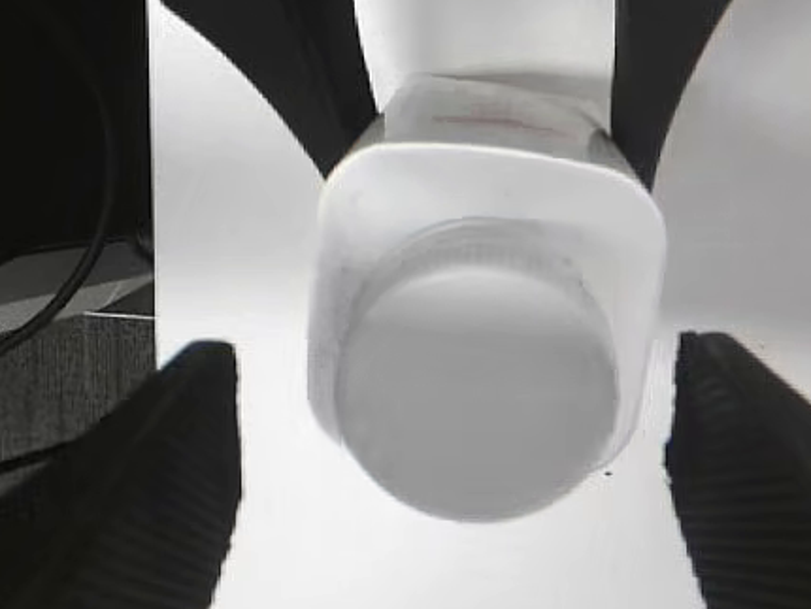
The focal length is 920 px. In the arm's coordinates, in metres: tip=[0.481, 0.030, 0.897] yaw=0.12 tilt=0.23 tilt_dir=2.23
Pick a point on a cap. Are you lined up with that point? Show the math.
Cap: at (472, 389)
Going straight down, the gripper lands at: (459, 400)
Error right in the picture ≈ 0.002 m
Error up in the picture ≈ 0.002 m
Picture right, in the arm's axes = (cos(yaw), sin(yaw)) = (cos(0.12), sin(0.12)) = (0.993, 0.120)
Picture up, in the arm's axes = (-sin(yaw), cos(yaw)) = (-0.120, 0.993)
Move = error right · picture right + error up · picture up = 0.002 · (0.993, 0.120) + 0.002 · (-0.120, 0.993) = (0.002, 0.002) m
New position = tip + move = (0.481, 0.030) + (0.002, 0.002) = (0.483, 0.032) m
Length of the move = √(0.002² + 0.002²) = 0.003 m
Lined up (within 0.02 m)? 0.003 < 0.02, so yes
